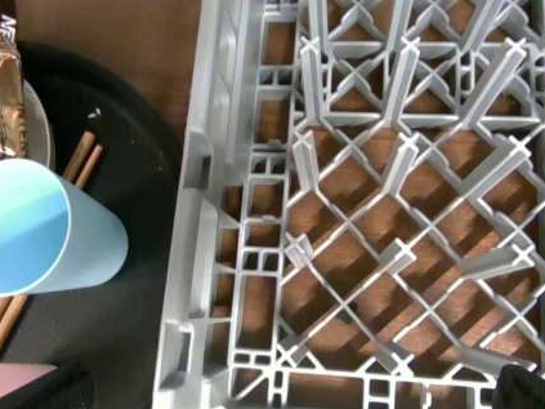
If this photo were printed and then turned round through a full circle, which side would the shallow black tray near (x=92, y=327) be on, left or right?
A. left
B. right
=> A. left
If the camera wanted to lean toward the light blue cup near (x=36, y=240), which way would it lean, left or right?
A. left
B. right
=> A. left
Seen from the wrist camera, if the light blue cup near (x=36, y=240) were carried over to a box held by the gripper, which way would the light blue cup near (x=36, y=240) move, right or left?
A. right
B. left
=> A. right
